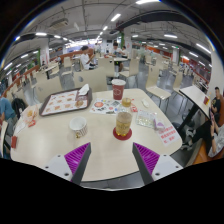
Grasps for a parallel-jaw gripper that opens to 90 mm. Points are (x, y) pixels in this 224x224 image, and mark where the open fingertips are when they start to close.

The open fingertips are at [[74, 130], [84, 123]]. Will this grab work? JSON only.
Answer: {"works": false, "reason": "too_narrow"}

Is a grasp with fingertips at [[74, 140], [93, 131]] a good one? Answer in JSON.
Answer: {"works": false, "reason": "off_balance"}

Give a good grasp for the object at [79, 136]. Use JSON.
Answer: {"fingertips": [[71, 131], [87, 122]]}

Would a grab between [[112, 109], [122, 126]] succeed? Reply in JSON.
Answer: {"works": false, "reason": "misses"}

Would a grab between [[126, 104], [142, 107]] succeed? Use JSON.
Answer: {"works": false, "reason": "finger_hits_object"}

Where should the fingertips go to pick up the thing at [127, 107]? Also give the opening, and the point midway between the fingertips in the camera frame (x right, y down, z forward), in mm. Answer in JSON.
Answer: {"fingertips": [[118, 103], [134, 112]], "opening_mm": 69, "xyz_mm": [47, -12, 303]}

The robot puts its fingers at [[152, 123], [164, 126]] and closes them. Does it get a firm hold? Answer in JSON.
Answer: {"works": true}

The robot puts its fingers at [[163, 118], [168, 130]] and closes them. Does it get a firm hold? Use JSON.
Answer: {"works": false, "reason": "misses"}

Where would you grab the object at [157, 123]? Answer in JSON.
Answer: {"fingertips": [[151, 123], [165, 126]]}

